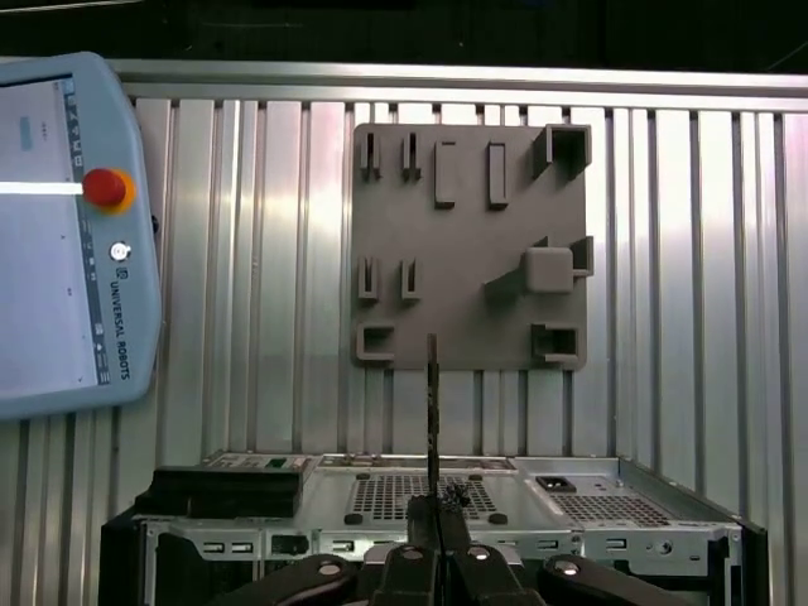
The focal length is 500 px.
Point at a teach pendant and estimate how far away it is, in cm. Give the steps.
Pixel: (63, 241)
Endpoints: (80, 53), (80, 409)
Size in the image = 409 - 53 = 356 px
Actual size ≈ 29.2 cm
Distance from the camera = focal length × actual size / size in the image = 500 × 29.2 / 356 = 41.0 cm
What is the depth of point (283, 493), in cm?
29.1
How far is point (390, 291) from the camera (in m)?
0.437
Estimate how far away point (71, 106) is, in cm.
41.1
